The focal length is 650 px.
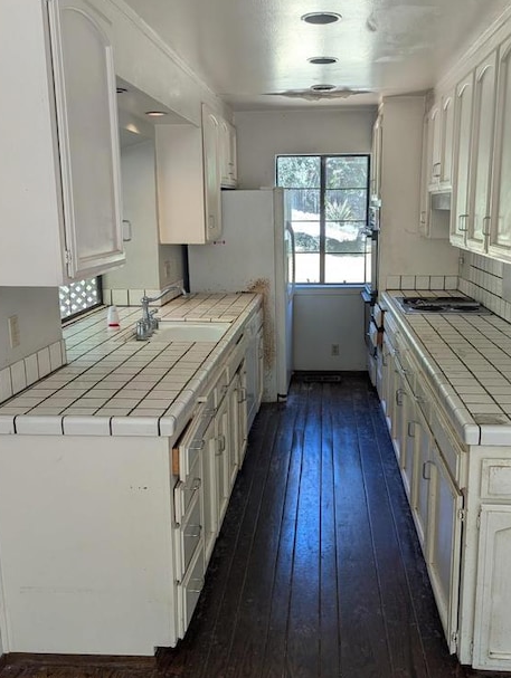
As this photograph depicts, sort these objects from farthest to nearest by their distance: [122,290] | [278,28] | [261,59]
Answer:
[122,290] → [261,59] → [278,28]

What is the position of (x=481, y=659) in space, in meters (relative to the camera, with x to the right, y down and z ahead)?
(0.73, 1.04, 2.05)

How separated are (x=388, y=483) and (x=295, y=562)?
0.95m

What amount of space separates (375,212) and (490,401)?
3.35 metres

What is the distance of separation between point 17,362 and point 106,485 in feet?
1.82

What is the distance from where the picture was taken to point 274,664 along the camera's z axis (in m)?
2.19

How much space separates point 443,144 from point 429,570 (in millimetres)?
2558

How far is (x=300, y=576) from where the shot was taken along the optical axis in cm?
271

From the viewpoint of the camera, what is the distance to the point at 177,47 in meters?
3.26

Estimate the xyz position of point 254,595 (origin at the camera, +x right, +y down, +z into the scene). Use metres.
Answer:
(0.00, 1.03, 2.59)

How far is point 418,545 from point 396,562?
0.18 meters

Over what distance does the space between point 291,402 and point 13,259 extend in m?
3.36

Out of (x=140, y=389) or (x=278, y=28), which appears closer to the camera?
(x=140, y=389)

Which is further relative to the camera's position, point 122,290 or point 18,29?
point 122,290

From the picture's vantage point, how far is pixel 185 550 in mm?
2200

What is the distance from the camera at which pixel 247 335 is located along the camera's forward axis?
4032mm

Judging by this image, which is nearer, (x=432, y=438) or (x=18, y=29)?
(x=18, y=29)

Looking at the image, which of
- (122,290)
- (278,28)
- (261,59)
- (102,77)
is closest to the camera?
(102,77)

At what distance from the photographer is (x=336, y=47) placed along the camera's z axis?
126 inches

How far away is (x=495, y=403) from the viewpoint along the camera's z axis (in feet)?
6.85

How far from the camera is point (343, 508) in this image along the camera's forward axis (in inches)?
130

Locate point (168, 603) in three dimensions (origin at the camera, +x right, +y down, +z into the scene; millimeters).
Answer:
(-286, 874, 2144)

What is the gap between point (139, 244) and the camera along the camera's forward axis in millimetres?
4099
